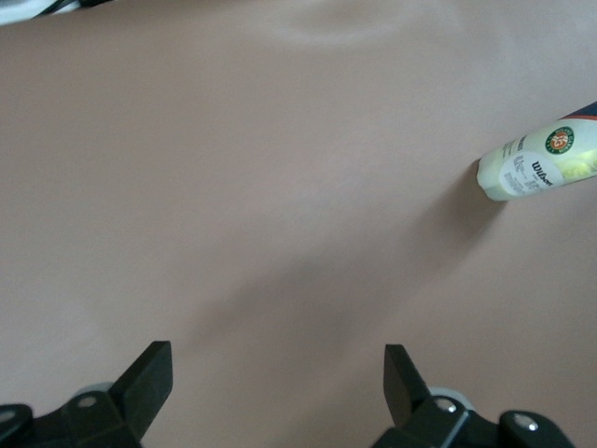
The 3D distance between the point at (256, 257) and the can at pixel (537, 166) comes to 33.0 centimetres.
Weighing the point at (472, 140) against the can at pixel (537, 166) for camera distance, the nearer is the can at pixel (537, 166).
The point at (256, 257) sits 36.7 centimetres from the camera.
